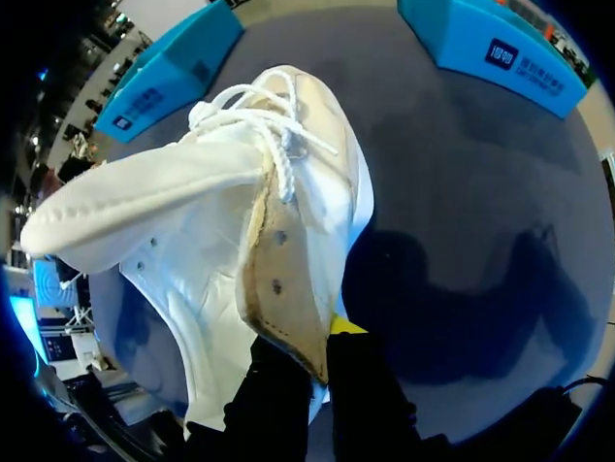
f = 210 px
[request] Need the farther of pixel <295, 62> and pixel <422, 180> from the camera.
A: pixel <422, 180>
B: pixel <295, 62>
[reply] B
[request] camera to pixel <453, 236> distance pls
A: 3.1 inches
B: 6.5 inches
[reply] B
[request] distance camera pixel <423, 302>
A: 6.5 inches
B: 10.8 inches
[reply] A
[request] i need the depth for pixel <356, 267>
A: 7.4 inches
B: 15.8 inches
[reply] A
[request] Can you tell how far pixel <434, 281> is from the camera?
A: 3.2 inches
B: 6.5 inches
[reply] B
